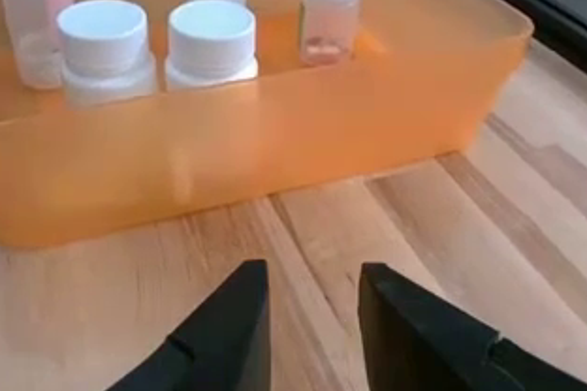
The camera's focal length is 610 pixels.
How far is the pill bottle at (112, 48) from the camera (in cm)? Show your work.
Actual span: about 3.2 cm
Endpoints: (65, 57), (146, 42)
Apparent span = sqrt((146 - 65)^2 + (57 - 42)^2) = 82 px
Depth = focal length * actual span / apparent span = 610 * 3.2 / 82 = 23.8 cm
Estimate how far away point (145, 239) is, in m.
0.254
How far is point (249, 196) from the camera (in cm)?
27.1
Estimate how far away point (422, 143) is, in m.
0.292
